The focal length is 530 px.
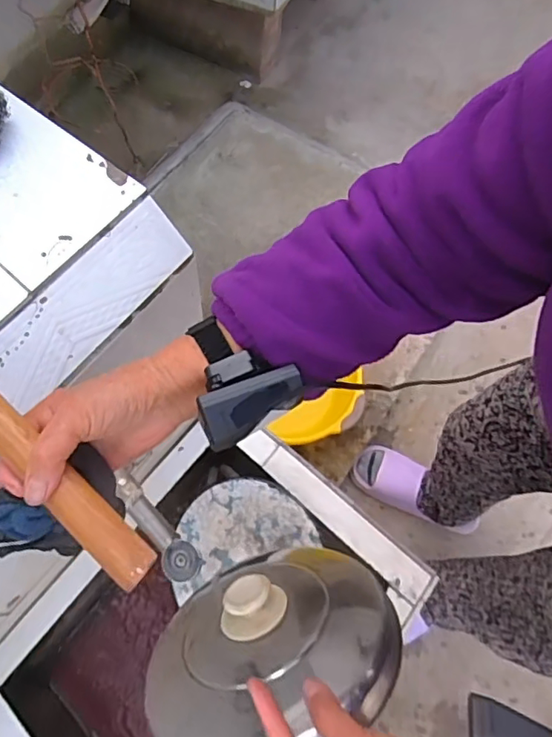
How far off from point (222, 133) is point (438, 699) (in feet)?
4.68

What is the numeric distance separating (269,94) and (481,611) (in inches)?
57.76

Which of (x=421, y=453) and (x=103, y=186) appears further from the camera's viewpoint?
(x=421, y=453)

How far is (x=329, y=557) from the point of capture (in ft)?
2.11

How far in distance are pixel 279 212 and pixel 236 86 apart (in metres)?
0.64

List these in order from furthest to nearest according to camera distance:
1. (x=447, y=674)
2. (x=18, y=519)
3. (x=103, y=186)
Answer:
(x=447, y=674) > (x=103, y=186) > (x=18, y=519)

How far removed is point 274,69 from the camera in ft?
5.43

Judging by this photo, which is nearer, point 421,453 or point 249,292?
point 249,292

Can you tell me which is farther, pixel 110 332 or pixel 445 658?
pixel 445 658

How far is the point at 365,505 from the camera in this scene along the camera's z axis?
50.02 inches

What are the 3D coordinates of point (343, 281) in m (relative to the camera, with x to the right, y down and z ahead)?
(0.042, -0.058, 0.343)

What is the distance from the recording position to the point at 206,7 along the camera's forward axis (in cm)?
141.6

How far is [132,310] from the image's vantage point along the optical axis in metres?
0.46

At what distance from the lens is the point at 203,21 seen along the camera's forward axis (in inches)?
58.09

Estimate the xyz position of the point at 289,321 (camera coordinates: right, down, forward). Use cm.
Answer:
(0.7, -3.2, 34.4)

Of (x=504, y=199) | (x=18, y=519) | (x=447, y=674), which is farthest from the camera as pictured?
(x=447, y=674)

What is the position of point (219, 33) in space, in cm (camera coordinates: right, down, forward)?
(-17.0, -107.8, 152.5)

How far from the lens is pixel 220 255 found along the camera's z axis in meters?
1.34

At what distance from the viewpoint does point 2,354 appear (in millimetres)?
402

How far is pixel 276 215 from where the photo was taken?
141.2cm

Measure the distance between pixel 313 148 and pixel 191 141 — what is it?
374 millimetres

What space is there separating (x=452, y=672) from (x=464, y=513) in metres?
0.34

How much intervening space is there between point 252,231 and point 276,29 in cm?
65.0
